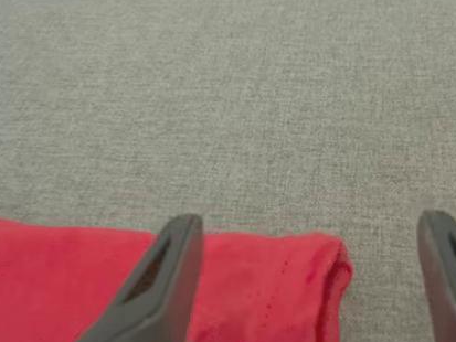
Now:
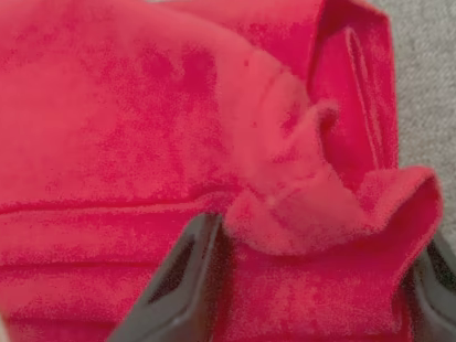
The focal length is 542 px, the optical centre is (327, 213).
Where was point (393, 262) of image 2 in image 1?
moved
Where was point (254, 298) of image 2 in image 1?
moved
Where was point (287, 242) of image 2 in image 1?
moved
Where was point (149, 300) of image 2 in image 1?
on the gripper
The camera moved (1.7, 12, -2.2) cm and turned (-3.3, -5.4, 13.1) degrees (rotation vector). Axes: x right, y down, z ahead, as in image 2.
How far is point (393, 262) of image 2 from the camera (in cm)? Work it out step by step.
Match in image 1: it moved, so can't triangulate
Depth ≈ 9.1 cm
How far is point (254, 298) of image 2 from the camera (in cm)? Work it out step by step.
Match in image 1: it moved, so can't triangulate
Depth ≈ 9.6 cm
